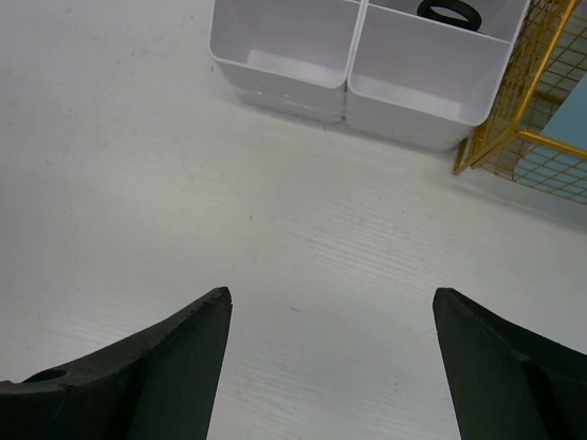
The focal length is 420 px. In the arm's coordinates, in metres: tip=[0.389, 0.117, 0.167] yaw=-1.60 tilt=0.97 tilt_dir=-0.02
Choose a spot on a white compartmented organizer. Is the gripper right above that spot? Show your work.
White compartmented organizer: pixel (330, 51)
Where the gripper would land: (336, 294)
Gap right in the image ≈ -0.003 m
Gap up in the image ≈ 0.182 m
Image right, in the arm's axes = (cos(yaw), sin(yaw)) = (cos(-1.60), sin(-1.60)) = (-0.029, -1.000)
Image up, in the arm's axes = (-sin(yaw), cos(yaw)) = (1.000, -0.029)
Move = gap right × image right + gap up × image up = -0.003 × (-0.029, -1.000) + 0.182 × (1.000, -0.029) = (0.182, -0.002) m
Goal = tip + move = (0.389, 0.117) + (0.182, -0.002) = (0.571, 0.115) m
Length of the move = √(0.182² + (-0.002)²) = 0.182 m
Lined up (within 0.02 m)? 0.182 ≥ 0.02, so no
